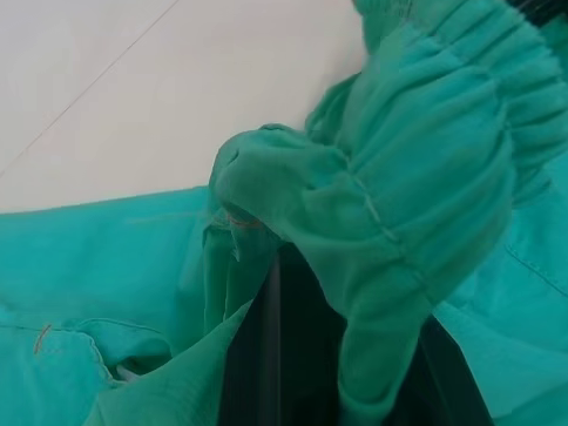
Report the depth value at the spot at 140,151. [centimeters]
24.8 centimeters
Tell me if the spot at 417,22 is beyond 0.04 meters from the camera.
Yes
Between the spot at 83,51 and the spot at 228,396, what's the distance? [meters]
0.302 meters
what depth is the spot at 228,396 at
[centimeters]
5.8 centimeters
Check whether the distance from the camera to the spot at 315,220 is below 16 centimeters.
Yes
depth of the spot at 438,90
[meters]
0.063 meters
